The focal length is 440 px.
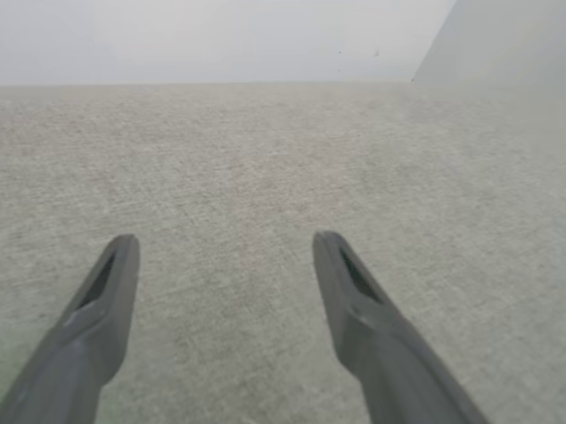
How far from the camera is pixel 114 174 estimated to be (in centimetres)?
16.4

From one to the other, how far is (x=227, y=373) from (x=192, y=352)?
0.037ft

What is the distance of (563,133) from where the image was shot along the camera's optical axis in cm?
36.6

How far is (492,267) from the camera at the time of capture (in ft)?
0.613

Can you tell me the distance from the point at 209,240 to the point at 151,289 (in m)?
0.029

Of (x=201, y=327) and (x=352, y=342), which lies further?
(x=201, y=327)

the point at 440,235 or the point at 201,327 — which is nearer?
the point at 201,327

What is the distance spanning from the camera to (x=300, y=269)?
6.08 inches

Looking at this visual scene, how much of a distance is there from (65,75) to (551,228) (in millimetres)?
363

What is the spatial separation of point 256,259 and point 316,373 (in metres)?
0.042

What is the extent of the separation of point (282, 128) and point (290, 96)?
44 mm

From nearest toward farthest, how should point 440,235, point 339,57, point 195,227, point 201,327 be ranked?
point 201,327 → point 195,227 → point 440,235 → point 339,57

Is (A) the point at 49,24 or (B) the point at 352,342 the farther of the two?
(A) the point at 49,24

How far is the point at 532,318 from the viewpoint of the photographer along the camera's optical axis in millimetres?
170

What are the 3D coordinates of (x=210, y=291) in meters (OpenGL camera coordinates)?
(-0.023, -0.025, -0.137)

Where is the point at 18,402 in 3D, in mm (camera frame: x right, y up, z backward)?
(-39, -28, -61)

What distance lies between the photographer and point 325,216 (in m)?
0.181

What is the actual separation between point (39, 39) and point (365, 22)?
13.92 inches

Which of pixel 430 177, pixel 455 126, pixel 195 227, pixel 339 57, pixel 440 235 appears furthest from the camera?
pixel 339 57

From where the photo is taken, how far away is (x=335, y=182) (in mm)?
203

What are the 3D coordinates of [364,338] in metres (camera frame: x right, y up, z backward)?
(0.014, -0.022, -0.080)

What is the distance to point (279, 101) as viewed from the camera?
0.253m

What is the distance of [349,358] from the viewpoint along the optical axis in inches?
3.34
